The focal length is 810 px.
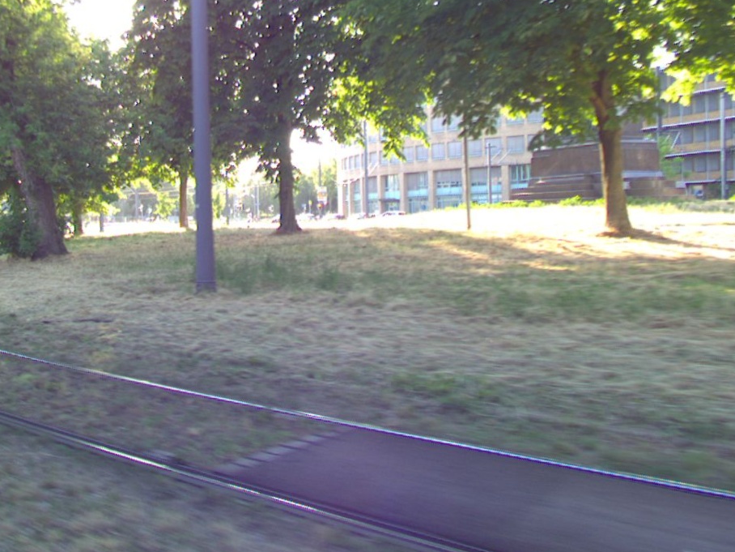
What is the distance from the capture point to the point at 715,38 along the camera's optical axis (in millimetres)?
13872

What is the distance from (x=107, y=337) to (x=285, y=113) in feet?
42.3

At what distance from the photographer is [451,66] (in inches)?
621

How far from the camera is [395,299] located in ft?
33.1

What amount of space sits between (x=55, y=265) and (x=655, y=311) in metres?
14.2

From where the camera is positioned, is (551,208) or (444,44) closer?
(444,44)

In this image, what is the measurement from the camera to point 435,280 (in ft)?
38.8

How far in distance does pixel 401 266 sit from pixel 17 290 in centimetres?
714

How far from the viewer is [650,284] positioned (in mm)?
10215

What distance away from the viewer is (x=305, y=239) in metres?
23.5

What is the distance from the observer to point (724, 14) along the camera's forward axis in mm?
14087

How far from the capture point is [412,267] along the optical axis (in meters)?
14.4

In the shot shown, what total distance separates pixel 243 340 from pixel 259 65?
618 inches

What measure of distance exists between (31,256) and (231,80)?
7706 mm

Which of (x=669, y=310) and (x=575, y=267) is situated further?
(x=575, y=267)

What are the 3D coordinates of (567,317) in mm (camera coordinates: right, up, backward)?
(1965, -387, -8660)

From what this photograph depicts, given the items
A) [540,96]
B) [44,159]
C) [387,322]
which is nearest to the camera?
[387,322]

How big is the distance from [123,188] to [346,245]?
1123 inches

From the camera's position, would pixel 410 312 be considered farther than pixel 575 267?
No

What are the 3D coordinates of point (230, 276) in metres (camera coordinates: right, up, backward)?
(-2.39, 0.00, -13.87)

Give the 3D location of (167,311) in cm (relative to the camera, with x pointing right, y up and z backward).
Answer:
(-271, -48, -1069)

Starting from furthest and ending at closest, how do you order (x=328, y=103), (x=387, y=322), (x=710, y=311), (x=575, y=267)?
(x=328, y=103), (x=575, y=267), (x=387, y=322), (x=710, y=311)

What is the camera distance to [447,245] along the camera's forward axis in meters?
18.5
